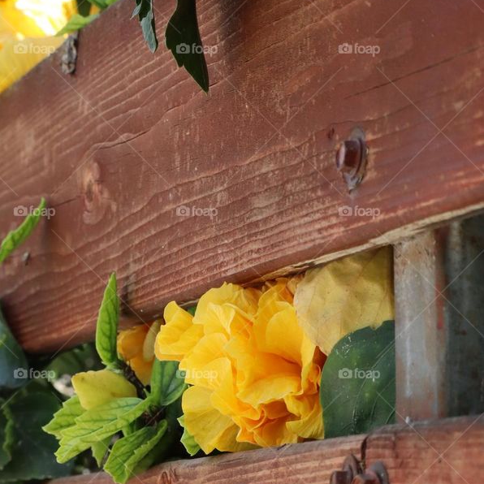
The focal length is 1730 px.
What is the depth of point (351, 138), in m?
0.760
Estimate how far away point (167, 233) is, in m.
0.903
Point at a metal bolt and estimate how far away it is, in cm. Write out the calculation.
Location: (353, 157)
Edges: (350, 189), (355, 128)
Apparent span = √((355 − 350)² + (189 − 128)²) = 61 px
True span ≈ 2.7 cm
Distance from the camera = focal length × true span ÷ apparent span = 1730 × 2.7 ÷ 61 = 76.6 cm
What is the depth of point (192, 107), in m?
0.882
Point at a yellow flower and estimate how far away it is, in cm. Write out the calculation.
Location: (245, 367)
Edges: (207, 292), (283, 444)
Apparent span = √((283 − 207)² + (444 − 292)²) = 170 px
True span ≈ 8.1 cm
Distance from the camera = focal length × true span ÷ apparent span = 1730 × 8.1 ÷ 170 = 82.4 cm
